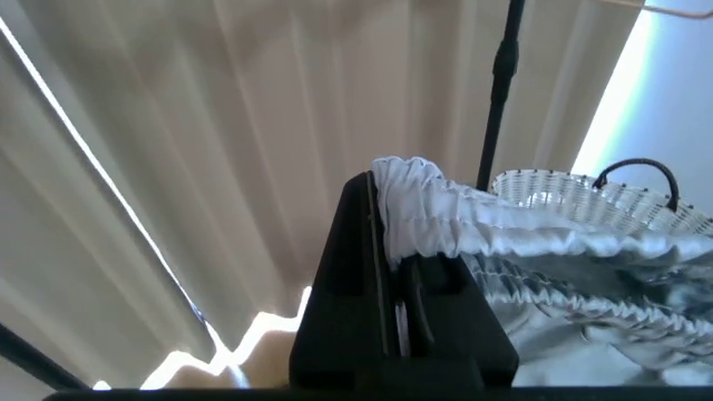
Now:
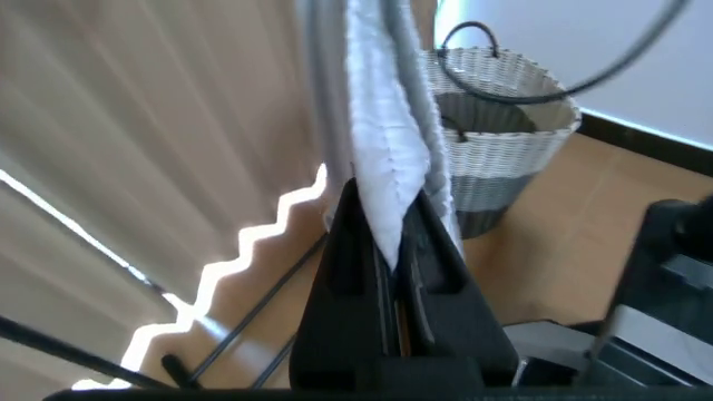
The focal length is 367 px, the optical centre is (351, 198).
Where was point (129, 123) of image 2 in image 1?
[241, 162]
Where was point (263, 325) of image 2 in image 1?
out of view
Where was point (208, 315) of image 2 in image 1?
[242, 367]
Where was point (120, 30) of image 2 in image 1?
[267, 76]
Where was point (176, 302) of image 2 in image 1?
[217, 342]
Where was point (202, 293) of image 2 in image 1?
[245, 341]
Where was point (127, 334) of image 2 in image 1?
[162, 353]
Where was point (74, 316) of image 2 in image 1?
[120, 323]
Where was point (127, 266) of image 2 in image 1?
[185, 294]
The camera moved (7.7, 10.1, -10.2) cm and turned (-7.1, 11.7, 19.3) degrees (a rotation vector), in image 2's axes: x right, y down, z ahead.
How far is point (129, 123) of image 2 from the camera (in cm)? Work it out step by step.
Same point in image 1: (241, 162)
Lens distortion: small
Corrected for the turn = (241, 162) rotated by (7.1, -11.7, -19.3) degrees = (137, 167)
Shift in y = 167 - 123 = 44 px
Pixels from centre = 167 - 198 = -31 px
Depth = (focal length * move down - pixels from centre * move ahead) / shift = (367 * 10.1 - (-31) * (-10.2)) / 44 = (3706.7 - 316.2) / 44 = 3390.5 / 44 = 77.1 cm
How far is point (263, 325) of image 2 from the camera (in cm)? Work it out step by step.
Same point in image 1: out of view, so can't triangulate
Depth by eye ~ 105.7 cm
